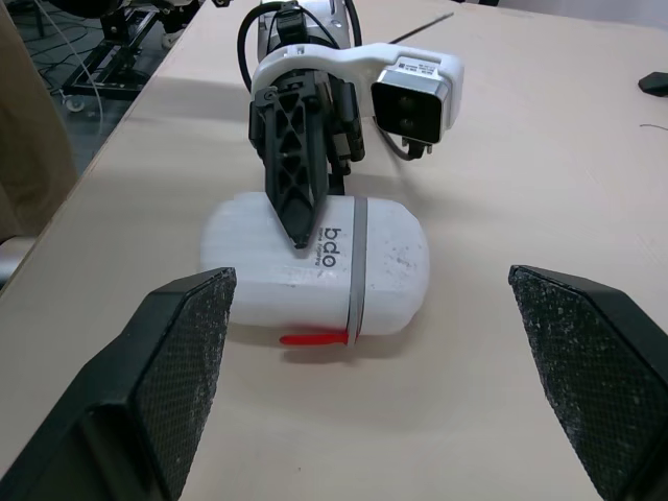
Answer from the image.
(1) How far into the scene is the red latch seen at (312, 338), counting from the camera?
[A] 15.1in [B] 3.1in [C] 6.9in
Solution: [C] 6.9in
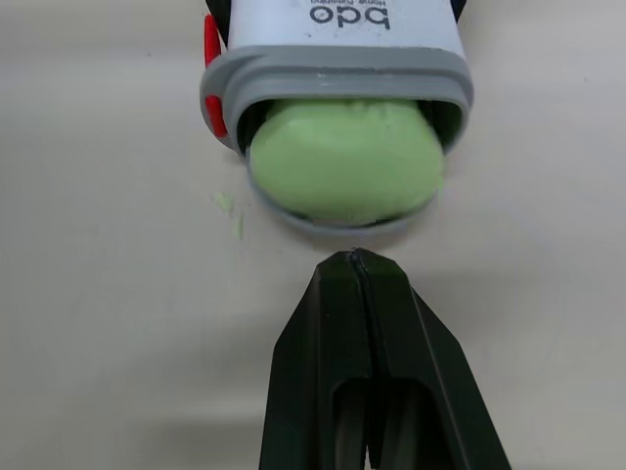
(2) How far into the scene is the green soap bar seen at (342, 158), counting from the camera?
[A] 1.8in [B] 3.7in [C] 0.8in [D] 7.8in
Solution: [B] 3.7in
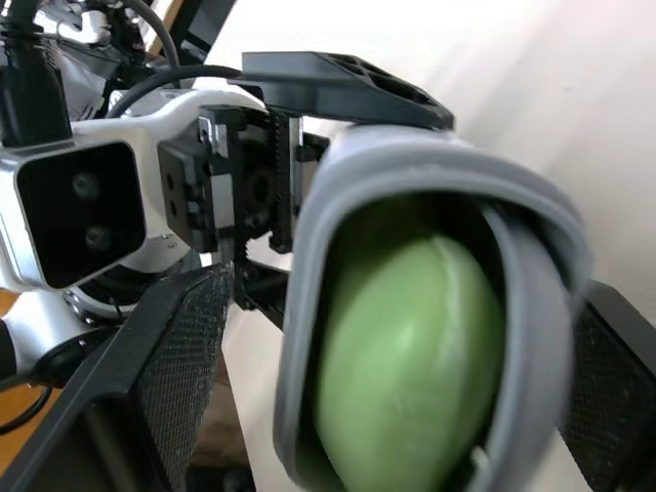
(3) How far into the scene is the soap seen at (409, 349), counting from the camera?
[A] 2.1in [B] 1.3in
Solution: [A] 2.1in
